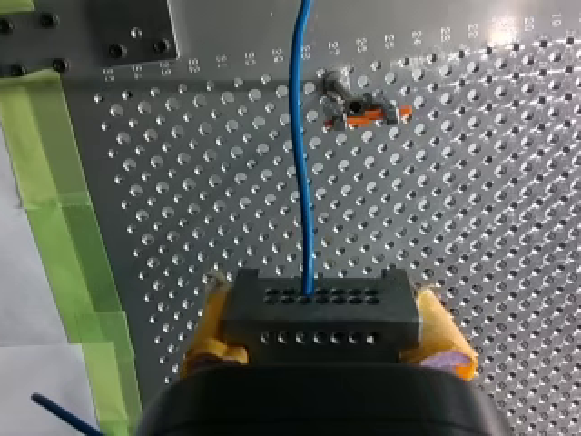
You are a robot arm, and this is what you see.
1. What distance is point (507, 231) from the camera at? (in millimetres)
437 mm
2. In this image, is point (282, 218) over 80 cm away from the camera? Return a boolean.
false
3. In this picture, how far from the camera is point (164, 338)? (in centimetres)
46.3 cm
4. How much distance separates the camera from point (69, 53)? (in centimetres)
39.1 cm
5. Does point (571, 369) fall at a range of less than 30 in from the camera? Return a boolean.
true
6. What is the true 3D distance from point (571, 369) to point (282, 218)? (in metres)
0.296 m
